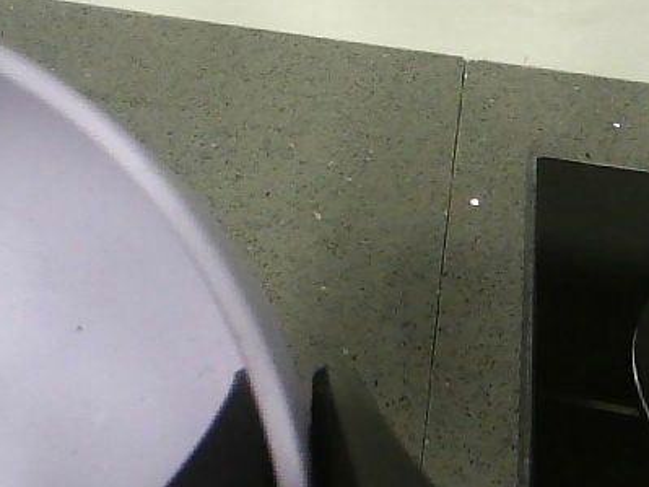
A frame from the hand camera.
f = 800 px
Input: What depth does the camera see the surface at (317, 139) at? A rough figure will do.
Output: 613 millimeters
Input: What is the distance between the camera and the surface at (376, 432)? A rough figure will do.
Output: 98 millimeters
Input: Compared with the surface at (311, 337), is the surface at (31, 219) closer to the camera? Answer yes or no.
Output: Yes
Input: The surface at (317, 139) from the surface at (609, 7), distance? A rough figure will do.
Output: 238 millimeters
